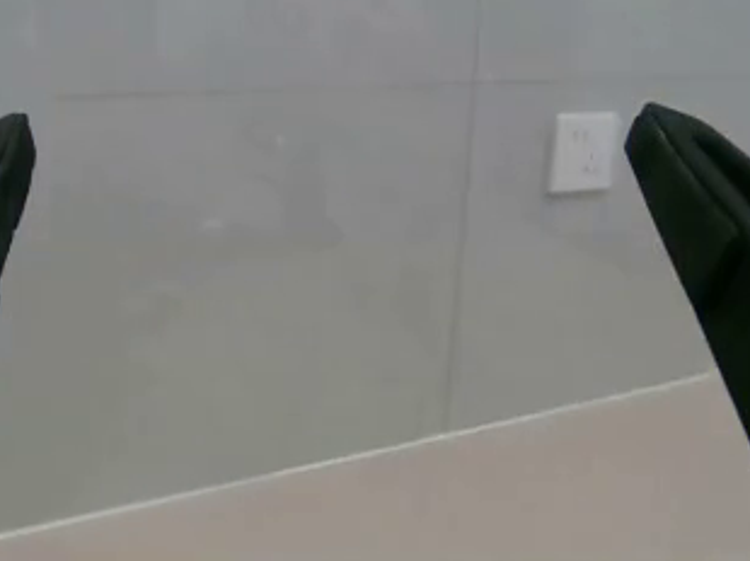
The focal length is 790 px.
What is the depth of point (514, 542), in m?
0.766
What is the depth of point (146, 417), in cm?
74.8
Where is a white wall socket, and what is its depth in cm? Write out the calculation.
Position in the image: (584, 153)
Endpoints: (583, 112), (583, 192)
Size in the image = 192 - 112 = 80 px
Actual size ~ 9.5 cm
Distance = focal length * actual size / size in the image = 790 * 9.5 / 80 = 93.8 cm
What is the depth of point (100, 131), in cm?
67.8
